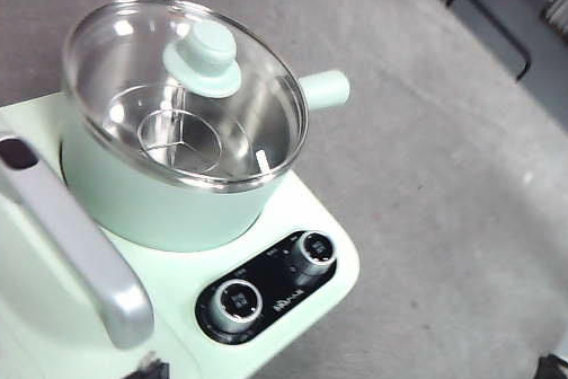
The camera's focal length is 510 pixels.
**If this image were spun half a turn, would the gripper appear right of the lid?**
no

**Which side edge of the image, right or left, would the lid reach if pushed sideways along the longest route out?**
right

